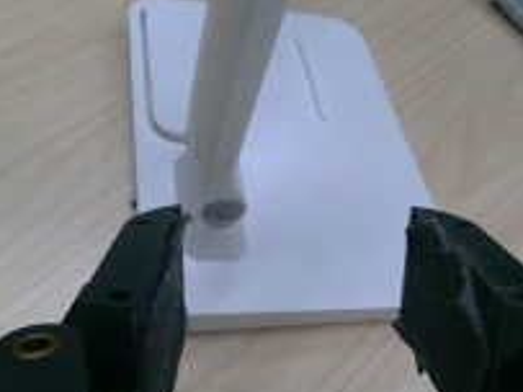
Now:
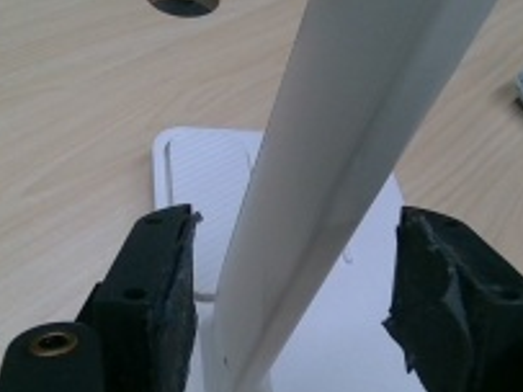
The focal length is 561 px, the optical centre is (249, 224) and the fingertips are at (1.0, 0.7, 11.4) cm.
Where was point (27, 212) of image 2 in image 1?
[2, 71]
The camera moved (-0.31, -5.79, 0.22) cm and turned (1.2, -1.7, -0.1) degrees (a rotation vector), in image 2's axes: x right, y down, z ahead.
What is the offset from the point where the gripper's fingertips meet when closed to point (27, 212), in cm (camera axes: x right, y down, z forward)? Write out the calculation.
Match in image 1: (2, 71)
Lens distortion: small
With the camera's turn undone = (2, 71) rotated by (-1.2, 1.7, 0.1) degrees = (23, 85)
Disparity in y = 85 - 212 = -127 px
Pixels from centre = 85 - 224 = -139 px
Depth = (focal length × move down - pixels from centre × move ahead) / disparity = (561 × (-5.79) - (-139) × 0.22) / (-127) = (-3248.19 - (-30.58)) / (-127) = -3217.61 / (-127) = 25.3 cm
Right of the camera = (x - centre x) × depth / focal length = (27 - 249) × 25.3 / 561 = -10.0 cm
Down from the camera = (y - centre y) × depth / focal length = (212 - 224) × 25.3 / 561 = -0.5 cm
Offset = (right, down, depth) - fingertips = (-10.0, -0.5, 25.3) - (1.0, 0.7, 11.4) = (-11.0, -1.2, 13.9) cm
Between the fingers? no
